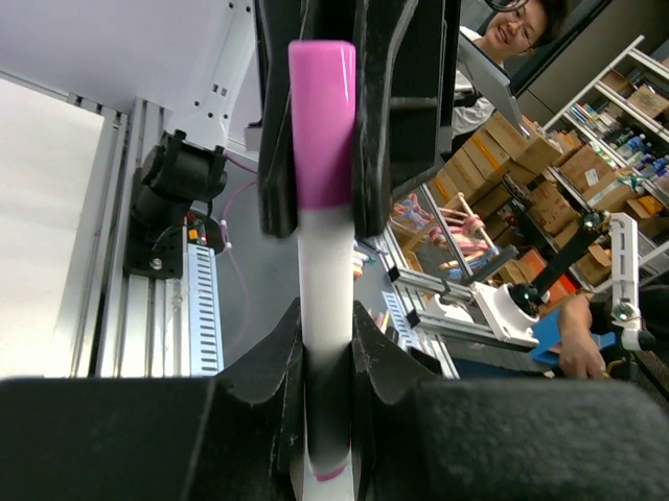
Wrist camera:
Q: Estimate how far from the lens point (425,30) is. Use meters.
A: 0.124 meters.
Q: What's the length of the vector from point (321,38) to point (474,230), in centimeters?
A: Straight line: 237.9 centimeters.
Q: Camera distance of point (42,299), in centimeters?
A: 40.7 centimeters or so.
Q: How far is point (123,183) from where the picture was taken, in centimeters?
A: It's 59.2 centimeters away.
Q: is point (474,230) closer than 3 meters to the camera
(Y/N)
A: Y
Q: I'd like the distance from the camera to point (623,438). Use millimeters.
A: Point (623,438) sits about 31 millimeters away.
